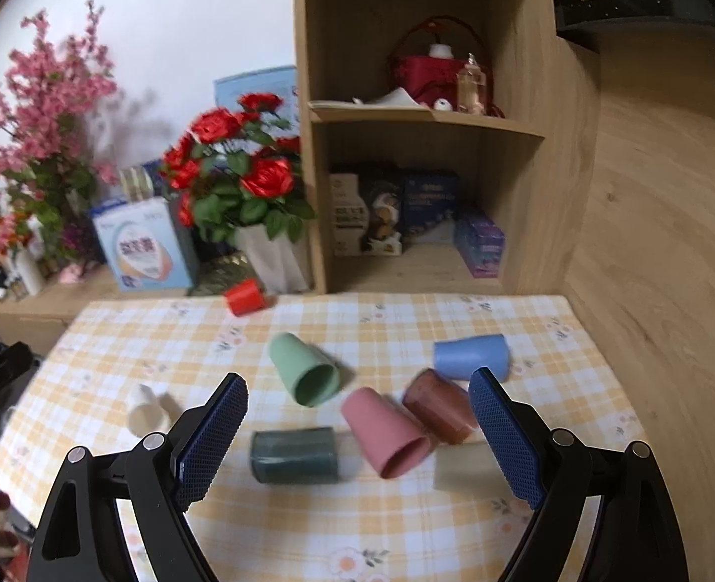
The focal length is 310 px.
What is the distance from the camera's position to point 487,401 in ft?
0.32

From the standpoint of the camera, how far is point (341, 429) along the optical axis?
0.37 metres

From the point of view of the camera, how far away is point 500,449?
82 millimetres

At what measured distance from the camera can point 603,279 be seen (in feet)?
1.46

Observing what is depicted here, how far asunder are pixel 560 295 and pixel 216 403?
71.1 centimetres

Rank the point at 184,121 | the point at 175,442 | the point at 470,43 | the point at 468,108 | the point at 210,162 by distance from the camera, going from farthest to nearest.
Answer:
the point at 184,121, the point at 470,43, the point at 468,108, the point at 210,162, the point at 175,442

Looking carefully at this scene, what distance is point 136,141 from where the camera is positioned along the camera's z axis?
0.73 m

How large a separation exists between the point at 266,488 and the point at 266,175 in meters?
0.43

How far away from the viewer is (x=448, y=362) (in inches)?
15.87

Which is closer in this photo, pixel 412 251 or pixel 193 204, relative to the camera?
pixel 193 204

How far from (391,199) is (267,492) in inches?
25.19

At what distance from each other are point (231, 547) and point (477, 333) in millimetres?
493

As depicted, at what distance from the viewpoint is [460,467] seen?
0.27m

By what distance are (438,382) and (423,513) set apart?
159 mm

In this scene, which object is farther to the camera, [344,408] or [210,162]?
[210,162]

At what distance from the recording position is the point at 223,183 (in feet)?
1.49

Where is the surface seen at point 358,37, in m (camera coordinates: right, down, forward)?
(0.004, -0.627, 0.575)

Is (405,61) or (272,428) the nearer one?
(272,428)

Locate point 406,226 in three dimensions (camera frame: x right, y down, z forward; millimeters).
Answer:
(131, -173, 817)

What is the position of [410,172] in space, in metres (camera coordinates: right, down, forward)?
(0.139, -0.310, 0.760)

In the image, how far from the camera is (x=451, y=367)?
0.40 meters

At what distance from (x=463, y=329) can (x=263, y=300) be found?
1.213 feet

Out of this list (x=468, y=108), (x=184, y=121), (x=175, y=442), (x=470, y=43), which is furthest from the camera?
(x=184, y=121)
